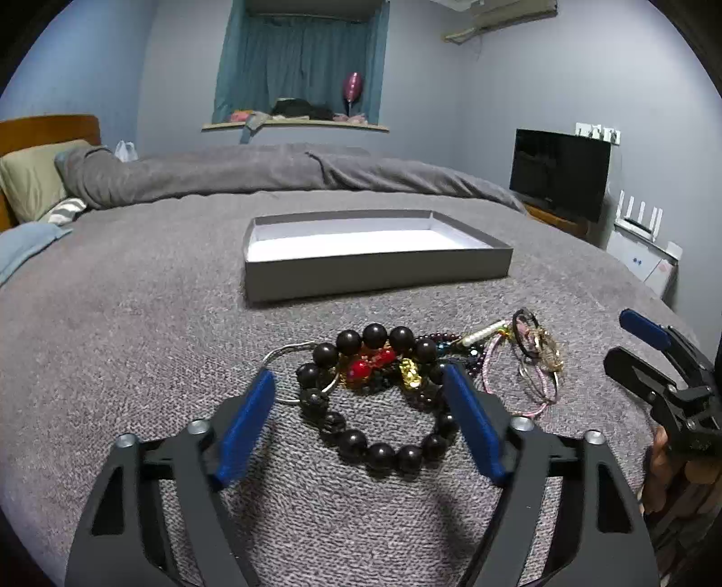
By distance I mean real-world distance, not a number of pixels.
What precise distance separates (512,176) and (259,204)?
1643mm

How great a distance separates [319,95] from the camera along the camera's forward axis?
2306 mm

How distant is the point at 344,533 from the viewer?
0.301 ft

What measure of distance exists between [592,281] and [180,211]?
849 millimetres

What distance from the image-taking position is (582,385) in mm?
171

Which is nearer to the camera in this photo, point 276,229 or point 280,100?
point 276,229

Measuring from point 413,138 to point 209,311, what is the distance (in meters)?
2.61

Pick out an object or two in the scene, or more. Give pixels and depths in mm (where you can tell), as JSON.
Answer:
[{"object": "black bead bracelet", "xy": [384, 446]}, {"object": "shallow grey box", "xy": [379, 273], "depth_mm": 244}, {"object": "dark TV", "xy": [560, 174], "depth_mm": 1154}]

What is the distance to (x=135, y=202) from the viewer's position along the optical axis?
0.66 m

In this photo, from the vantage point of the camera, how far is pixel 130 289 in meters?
0.24

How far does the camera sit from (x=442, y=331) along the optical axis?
0.657 ft

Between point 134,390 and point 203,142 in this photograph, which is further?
point 203,142

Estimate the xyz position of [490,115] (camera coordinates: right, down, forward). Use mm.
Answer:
(1089, -1542, 1795)

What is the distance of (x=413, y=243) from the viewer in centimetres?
39.0

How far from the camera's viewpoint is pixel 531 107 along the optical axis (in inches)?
54.13

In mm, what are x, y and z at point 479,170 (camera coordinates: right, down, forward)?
(1024, -1104, 2091)

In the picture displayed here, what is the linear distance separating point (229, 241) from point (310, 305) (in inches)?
9.12

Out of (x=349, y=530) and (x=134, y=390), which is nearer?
(x=349, y=530)
